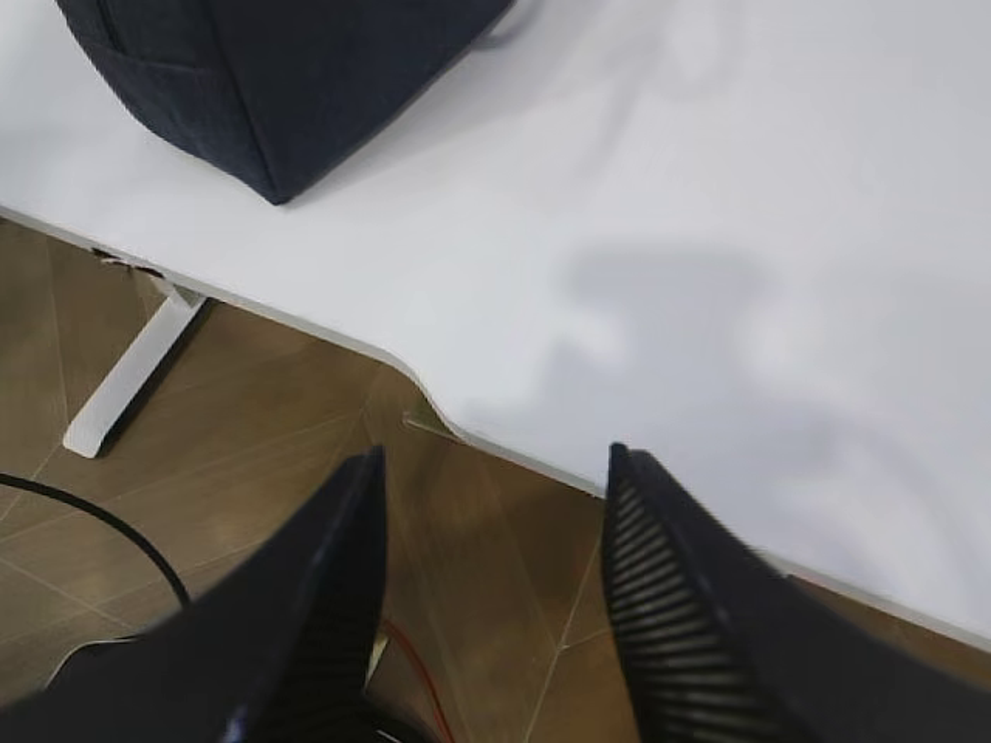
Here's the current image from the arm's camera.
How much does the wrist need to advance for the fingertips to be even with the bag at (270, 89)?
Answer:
30.0 centimeters or so.
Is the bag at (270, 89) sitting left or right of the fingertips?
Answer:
Left.
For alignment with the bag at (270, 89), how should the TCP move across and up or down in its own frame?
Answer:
Move the gripper 10.4 centimeters left and 3.1 centimeters up.
